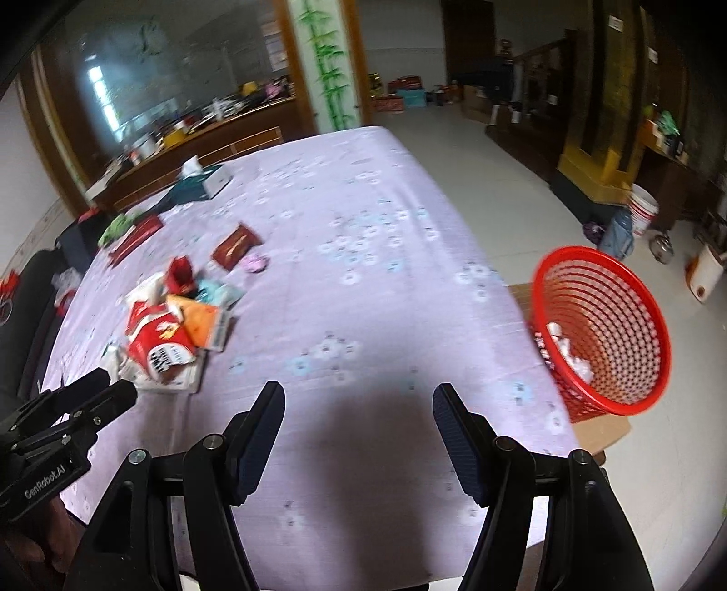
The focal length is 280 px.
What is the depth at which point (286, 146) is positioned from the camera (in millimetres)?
654

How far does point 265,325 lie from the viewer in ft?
0.963

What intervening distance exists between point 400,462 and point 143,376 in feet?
0.982

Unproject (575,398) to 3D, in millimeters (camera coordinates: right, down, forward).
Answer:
(208, 80, 198)

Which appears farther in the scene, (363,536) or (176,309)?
(176,309)

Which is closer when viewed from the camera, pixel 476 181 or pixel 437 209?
pixel 437 209

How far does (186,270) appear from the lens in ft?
1.026

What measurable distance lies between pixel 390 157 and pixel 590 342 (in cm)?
49.7

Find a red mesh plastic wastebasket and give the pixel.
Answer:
[604, 331]

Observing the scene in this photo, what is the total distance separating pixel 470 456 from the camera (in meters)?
0.072

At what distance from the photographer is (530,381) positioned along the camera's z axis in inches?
8.06

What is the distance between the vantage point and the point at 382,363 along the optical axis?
24.6cm

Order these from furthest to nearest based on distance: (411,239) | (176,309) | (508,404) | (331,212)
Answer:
(331,212) → (411,239) → (176,309) → (508,404)

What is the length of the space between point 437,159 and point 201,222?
218.5cm

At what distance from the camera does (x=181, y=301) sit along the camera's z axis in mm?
279

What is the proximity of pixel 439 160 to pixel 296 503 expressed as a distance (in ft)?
8.106

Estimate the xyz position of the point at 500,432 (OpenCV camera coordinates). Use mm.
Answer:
(112, 93, 186)

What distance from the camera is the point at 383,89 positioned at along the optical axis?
10.663 ft
